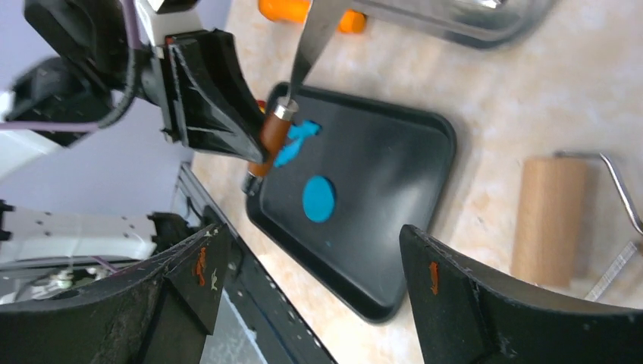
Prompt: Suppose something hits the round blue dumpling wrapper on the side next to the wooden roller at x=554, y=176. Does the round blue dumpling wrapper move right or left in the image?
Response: left

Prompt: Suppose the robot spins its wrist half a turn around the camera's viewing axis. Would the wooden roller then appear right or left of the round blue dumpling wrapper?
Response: left

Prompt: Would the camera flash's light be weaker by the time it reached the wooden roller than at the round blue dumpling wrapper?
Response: no

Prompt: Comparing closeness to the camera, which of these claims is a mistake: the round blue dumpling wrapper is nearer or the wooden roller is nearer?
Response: the round blue dumpling wrapper is nearer

